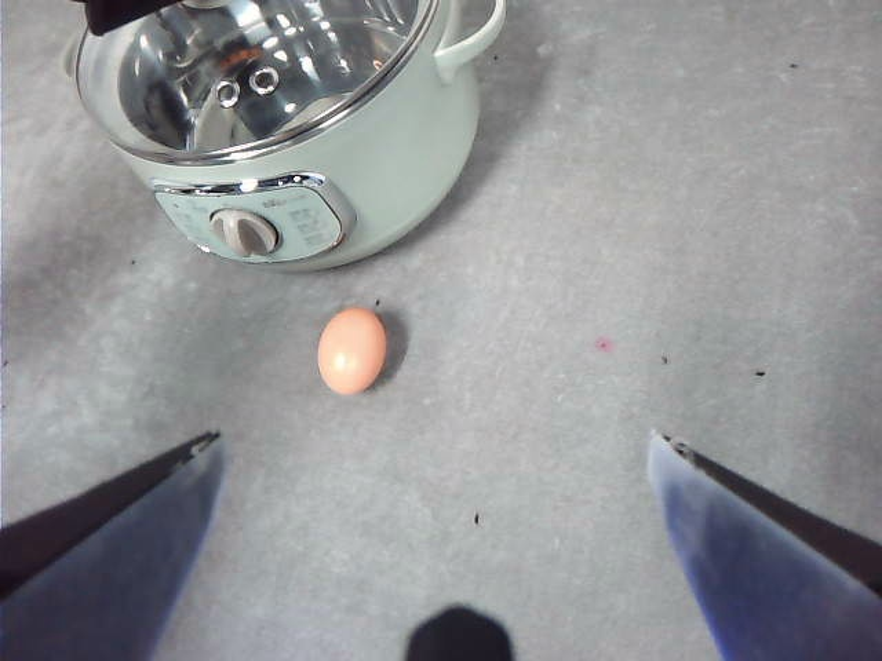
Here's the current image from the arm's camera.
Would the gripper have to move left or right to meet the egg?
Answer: left
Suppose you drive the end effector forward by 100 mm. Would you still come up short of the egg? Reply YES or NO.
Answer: YES
